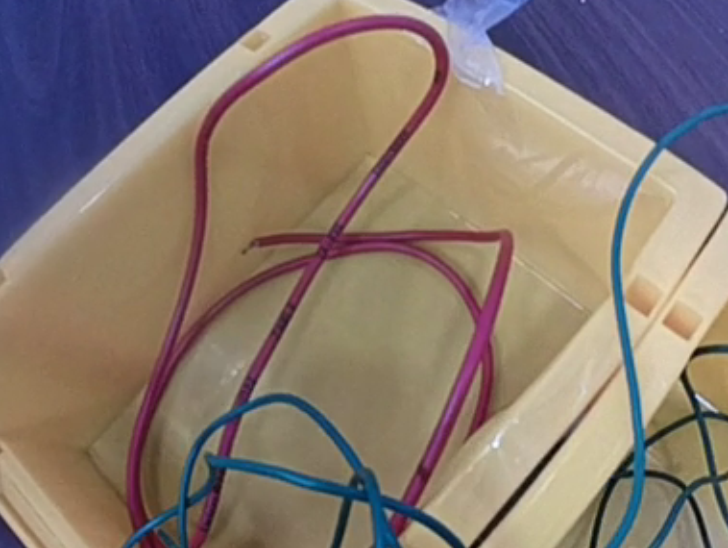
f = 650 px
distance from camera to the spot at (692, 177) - 0.129 metres
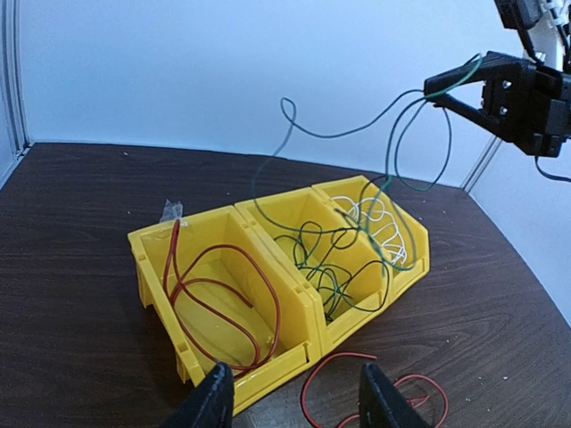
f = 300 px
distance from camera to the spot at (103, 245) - 0.318 metres
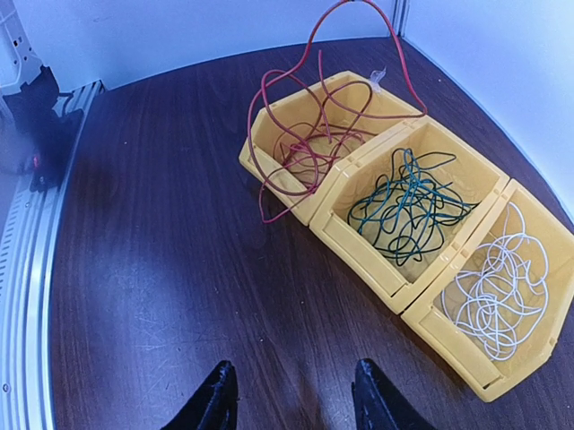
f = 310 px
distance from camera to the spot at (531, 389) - 0.206 metres
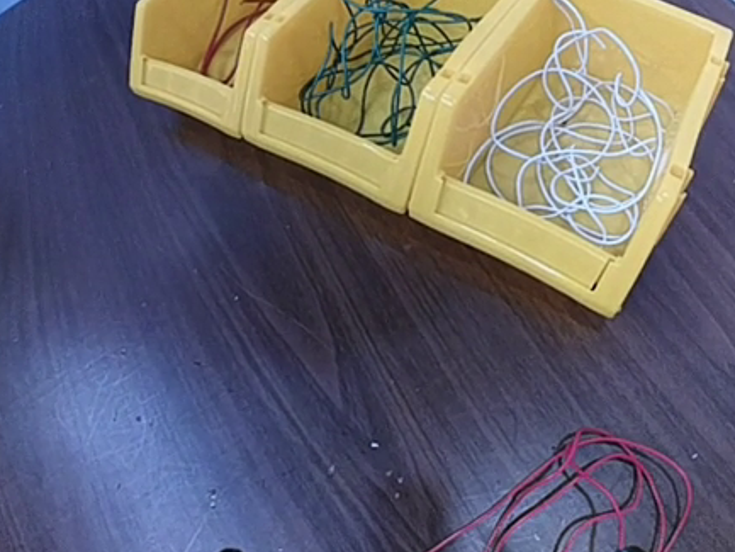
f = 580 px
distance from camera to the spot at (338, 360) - 0.300 metres
